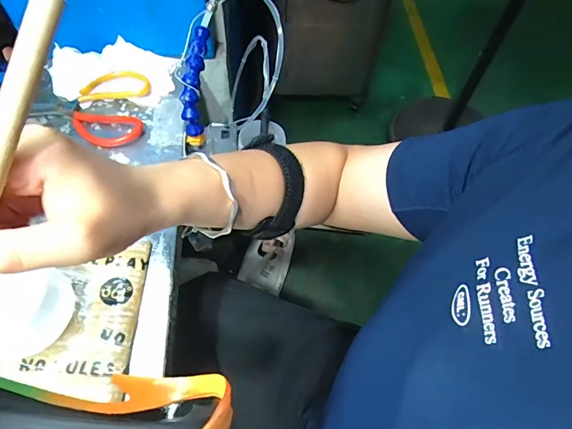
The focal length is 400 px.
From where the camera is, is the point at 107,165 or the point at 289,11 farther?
the point at 289,11

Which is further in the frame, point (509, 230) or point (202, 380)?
point (202, 380)

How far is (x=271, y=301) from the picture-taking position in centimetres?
56.3

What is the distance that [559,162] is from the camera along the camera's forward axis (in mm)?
190

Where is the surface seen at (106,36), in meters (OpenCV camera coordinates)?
(-0.279, -0.275, 0.627)

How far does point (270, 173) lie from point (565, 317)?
20.0 cm

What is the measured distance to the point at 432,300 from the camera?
8.27 inches

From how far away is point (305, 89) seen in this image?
1.710m

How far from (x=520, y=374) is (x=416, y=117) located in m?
1.742

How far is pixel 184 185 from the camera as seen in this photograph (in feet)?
0.796

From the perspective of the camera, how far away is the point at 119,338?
0.415 m

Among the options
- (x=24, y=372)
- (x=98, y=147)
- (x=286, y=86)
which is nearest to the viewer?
(x=24, y=372)

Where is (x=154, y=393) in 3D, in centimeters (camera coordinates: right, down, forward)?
(-7.9, 10.7, 24.3)

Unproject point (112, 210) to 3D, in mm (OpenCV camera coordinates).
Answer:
(-84, -2, 197)

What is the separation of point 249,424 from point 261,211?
0.310 metres

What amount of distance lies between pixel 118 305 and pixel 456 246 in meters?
0.356

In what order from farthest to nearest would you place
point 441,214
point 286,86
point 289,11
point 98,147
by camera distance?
point 286,86, point 289,11, point 98,147, point 441,214

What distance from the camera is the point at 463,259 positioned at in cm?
20.3

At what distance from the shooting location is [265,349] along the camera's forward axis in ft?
1.617

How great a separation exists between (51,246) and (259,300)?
1.318ft

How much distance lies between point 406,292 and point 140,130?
466 millimetres

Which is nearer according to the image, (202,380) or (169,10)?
(202,380)

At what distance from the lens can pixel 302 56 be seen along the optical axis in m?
1.574
